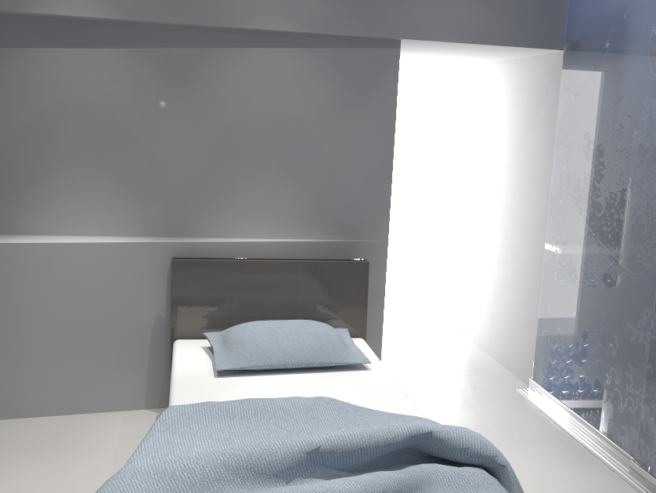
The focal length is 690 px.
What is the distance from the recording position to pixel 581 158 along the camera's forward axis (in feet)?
12.2

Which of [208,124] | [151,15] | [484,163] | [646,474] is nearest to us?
[646,474]

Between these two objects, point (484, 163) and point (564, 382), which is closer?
point (564, 382)

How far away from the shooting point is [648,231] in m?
3.18

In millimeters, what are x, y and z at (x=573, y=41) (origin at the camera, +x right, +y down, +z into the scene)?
(1337, -1114, 3801)

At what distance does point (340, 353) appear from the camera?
10.5ft

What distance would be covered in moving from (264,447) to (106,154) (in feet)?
6.68

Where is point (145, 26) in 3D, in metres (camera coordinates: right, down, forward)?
(-0.92, -1.12, 3.47)

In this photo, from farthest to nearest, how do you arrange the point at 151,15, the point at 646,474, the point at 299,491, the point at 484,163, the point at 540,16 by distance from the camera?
the point at 484,163, the point at 540,16, the point at 151,15, the point at 646,474, the point at 299,491

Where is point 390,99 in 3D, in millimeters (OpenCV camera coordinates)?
(339, -803, 3780)

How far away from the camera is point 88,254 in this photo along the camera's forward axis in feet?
11.3

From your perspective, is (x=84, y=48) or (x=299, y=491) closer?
(x=299, y=491)

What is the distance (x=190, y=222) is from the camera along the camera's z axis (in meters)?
3.69

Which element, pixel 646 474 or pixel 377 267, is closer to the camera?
pixel 646 474

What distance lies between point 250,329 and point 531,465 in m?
1.46

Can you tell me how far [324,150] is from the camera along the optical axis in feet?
12.3

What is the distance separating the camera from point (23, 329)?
3409 millimetres

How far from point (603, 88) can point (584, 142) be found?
30cm

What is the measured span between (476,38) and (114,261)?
2.26 metres

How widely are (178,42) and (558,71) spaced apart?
214 cm

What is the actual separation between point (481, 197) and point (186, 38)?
2.47 metres

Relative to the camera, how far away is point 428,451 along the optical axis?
2.26m

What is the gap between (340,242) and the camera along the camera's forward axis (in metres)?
3.84
